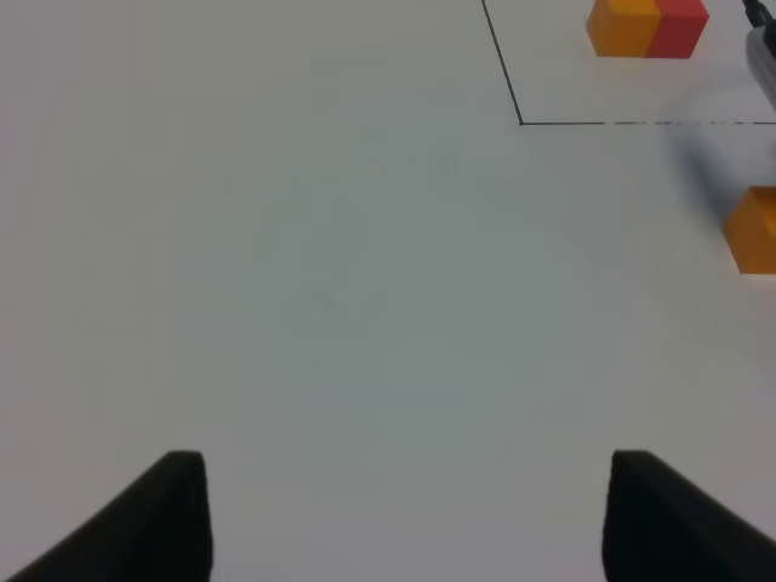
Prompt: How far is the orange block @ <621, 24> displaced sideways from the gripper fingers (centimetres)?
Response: Approximately 14.6 centimetres to the right.

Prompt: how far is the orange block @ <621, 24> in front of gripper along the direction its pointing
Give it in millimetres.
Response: Roughly 410 millimetres ahead of the tips.

